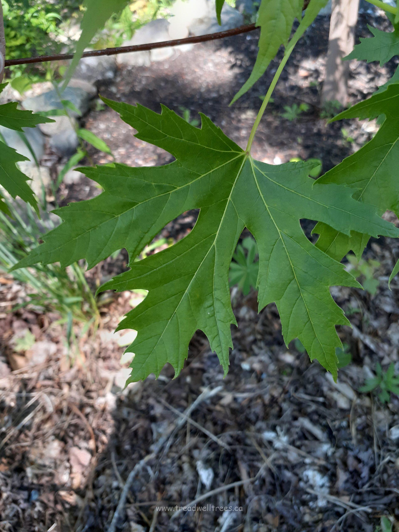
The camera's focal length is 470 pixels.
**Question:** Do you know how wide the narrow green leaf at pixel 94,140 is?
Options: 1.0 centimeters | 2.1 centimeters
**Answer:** 2.1 centimeters

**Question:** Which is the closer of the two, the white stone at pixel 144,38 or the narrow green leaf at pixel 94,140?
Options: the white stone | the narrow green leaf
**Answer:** the narrow green leaf

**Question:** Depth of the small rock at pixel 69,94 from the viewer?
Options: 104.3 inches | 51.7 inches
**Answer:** 51.7 inches

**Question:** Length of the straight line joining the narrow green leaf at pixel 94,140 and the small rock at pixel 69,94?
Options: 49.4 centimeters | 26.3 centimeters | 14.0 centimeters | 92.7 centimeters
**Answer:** 49.4 centimeters

